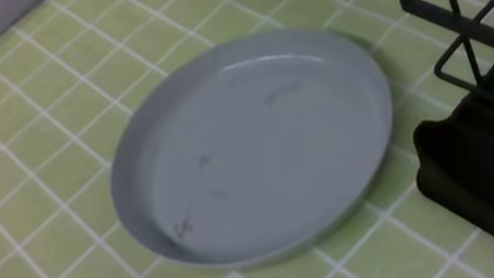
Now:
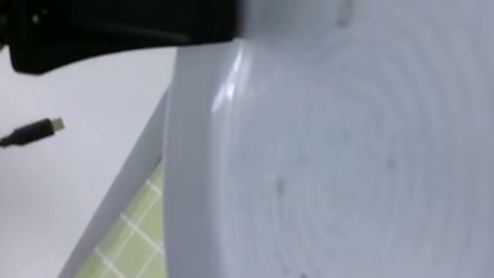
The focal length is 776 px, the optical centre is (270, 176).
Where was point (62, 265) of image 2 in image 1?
out of view
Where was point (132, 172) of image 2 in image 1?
out of view
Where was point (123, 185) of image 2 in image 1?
out of view
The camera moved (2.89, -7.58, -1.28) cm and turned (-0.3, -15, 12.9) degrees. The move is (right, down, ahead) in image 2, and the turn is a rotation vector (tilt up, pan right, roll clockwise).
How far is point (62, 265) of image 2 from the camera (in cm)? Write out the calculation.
In image 1: out of view, so can't triangulate
Estimated depth ≈ 75.1 cm
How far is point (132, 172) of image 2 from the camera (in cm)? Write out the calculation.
In image 1: out of view, so can't triangulate
Estimated depth ≈ 75.7 cm
